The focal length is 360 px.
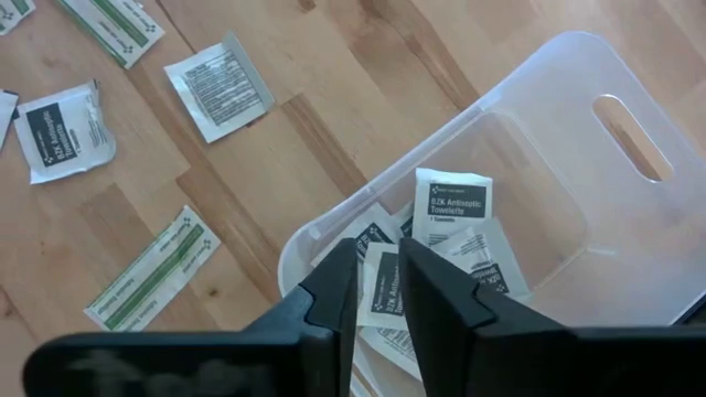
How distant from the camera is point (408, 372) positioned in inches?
8.88

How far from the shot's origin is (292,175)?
0.23 m

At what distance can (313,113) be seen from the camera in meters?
0.24

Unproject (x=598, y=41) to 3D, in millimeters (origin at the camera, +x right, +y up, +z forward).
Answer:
(120, 75, 172)

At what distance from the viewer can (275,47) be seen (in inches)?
9.49

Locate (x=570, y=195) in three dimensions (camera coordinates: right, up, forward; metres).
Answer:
(0.154, 0.000, 0.250)

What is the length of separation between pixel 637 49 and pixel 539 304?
203mm

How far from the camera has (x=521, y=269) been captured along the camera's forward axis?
0.796 feet

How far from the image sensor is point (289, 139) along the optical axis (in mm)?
237

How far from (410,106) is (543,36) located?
0.11 metres

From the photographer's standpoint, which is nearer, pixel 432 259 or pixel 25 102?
pixel 432 259

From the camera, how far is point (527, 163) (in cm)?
24.9

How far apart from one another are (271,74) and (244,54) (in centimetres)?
2.2

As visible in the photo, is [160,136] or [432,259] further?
[160,136]

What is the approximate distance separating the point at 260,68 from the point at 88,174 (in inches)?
5.02

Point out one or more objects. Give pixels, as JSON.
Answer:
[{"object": "clear plastic tub", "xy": [574, 165]}]

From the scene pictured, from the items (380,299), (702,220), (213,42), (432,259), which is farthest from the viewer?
(702,220)

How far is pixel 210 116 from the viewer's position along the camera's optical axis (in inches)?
9.13
